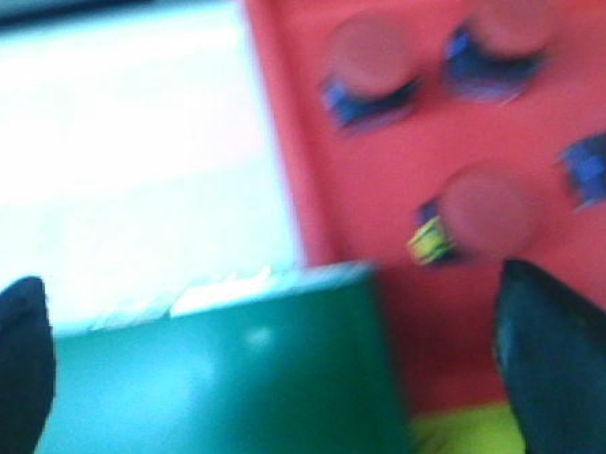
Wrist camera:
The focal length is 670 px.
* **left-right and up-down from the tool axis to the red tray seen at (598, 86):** right: 165 mm, down: 27 mm
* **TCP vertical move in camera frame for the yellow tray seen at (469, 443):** down
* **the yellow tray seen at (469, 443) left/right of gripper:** right
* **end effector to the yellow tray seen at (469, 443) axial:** 138 mm
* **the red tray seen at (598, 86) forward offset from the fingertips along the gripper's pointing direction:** 237 mm
